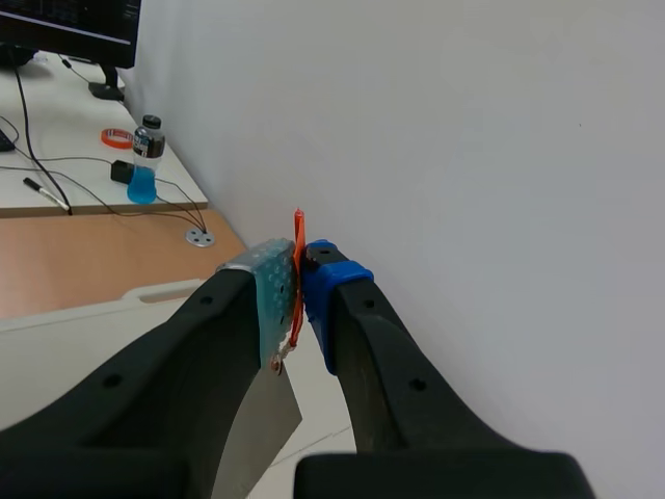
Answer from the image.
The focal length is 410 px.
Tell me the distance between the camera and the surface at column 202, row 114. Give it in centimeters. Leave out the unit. 116.9
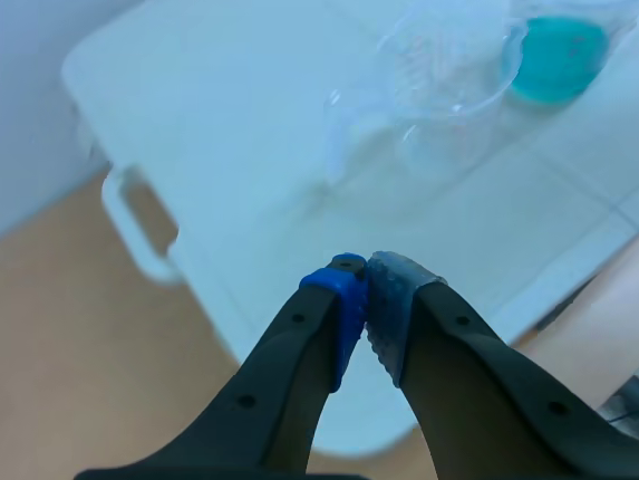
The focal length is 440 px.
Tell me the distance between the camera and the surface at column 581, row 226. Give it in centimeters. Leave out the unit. 30.7
